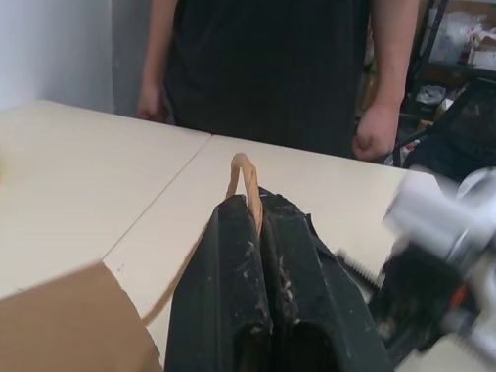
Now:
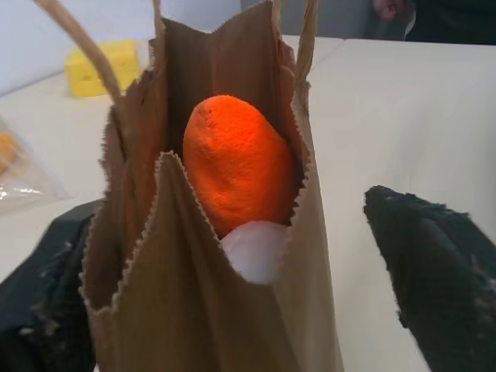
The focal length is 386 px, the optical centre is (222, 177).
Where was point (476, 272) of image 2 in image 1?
on the gripper
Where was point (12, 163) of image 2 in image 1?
out of view
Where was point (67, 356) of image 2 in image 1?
on the gripper
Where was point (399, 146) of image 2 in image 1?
hidden
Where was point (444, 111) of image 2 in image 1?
hidden
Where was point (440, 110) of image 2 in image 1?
hidden
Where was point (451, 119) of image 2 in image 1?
hidden
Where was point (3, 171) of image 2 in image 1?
out of view
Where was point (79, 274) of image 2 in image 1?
on the gripper
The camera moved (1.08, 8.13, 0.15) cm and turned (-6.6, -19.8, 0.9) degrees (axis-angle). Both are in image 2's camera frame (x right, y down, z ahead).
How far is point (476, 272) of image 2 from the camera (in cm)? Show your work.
Match in image 1: it moves with the camera, so can't triangulate
Depth ≈ 6.2 cm
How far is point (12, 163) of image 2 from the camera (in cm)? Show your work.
Match in image 1: out of view, so can't triangulate
Depth ≈ 38.3 cm
